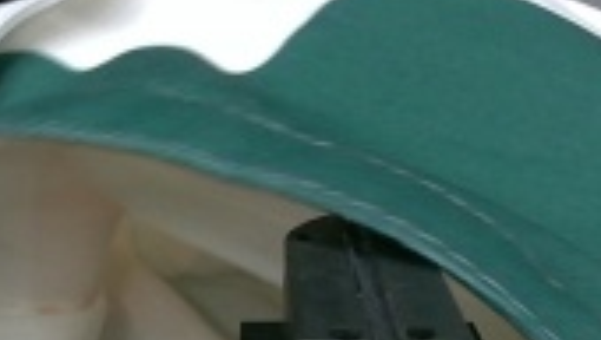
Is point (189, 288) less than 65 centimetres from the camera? Yep
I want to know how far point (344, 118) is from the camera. About 0.166 metres.
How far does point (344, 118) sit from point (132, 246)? Roughly 0.134 metres.
